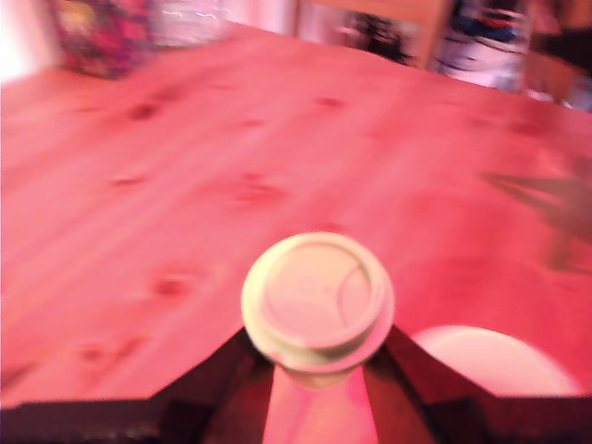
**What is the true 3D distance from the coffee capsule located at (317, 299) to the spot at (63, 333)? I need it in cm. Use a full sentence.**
Going straight from the coffee capsule located at (317, 299) to the spot at (63, 333) covers 27.2 cm.

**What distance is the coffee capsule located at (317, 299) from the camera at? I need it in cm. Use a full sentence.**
Looking through the camera, the coffee capsule located at (317, 299) is about 9.0 cm away.

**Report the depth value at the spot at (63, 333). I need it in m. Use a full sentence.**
The spot at (63, 333) sits 0.294 m from the camera.

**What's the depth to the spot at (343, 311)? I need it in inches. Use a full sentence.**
From where the picture was taken, the spot at (343, 311) is about 3.5 in away.

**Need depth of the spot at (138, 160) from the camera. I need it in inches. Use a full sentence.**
The camera is separated from the spot at (138, 160) by 17.2 in.

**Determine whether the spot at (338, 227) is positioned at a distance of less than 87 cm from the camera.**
yes

